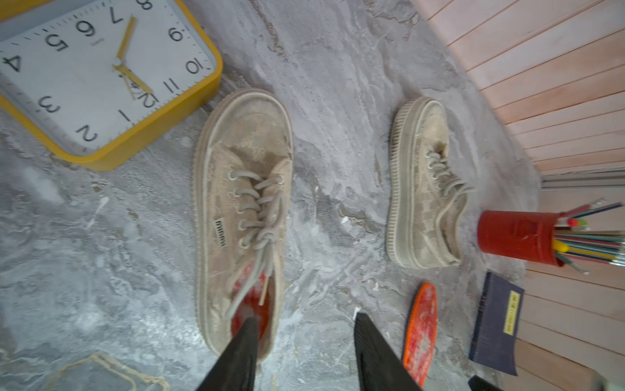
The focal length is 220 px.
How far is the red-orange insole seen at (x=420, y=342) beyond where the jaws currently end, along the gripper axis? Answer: 16.7cm
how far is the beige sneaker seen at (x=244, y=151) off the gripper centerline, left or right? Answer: 5.7cm left
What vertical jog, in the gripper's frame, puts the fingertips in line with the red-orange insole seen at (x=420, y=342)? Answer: 28.2cm down
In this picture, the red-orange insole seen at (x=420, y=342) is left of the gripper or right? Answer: right
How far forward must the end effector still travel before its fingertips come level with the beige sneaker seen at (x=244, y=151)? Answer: 13.7cm
